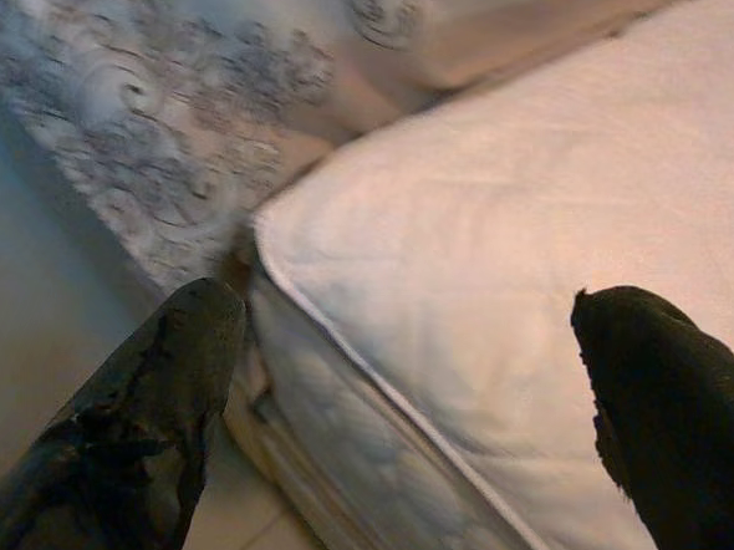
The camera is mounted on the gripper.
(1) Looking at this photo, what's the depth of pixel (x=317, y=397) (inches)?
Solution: Roughly 18.2 inches.
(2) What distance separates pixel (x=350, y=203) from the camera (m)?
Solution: Roughly 0.447 meters.
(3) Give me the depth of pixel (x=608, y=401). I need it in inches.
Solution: Roughly 3.5 inches.
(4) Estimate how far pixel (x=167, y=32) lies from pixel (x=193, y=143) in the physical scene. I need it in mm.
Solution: Roughly 83 millimeters.
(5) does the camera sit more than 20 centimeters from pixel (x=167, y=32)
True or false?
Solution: True.
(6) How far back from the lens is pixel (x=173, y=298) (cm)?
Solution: Roughly 8.9 centimeters.
